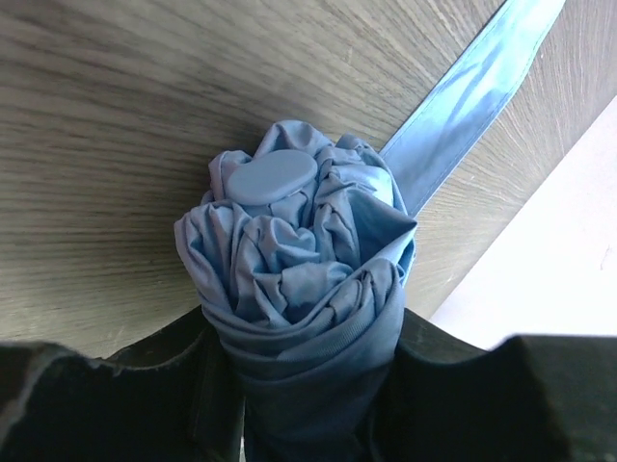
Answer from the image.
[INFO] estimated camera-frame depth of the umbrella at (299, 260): 8 centimeters
